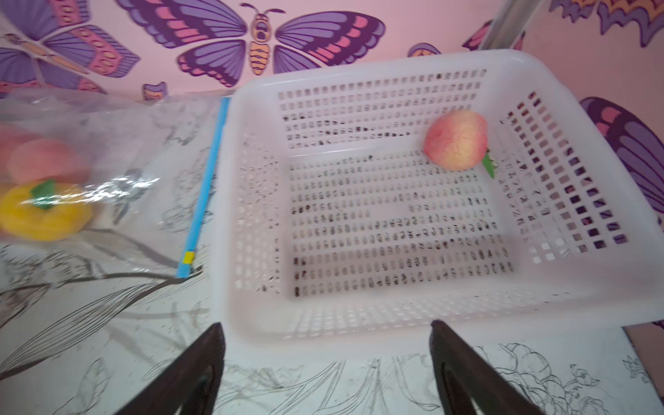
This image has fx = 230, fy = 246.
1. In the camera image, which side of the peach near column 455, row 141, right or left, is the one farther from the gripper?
Right.
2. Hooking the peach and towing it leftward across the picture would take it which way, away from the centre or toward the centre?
Toward the centre.
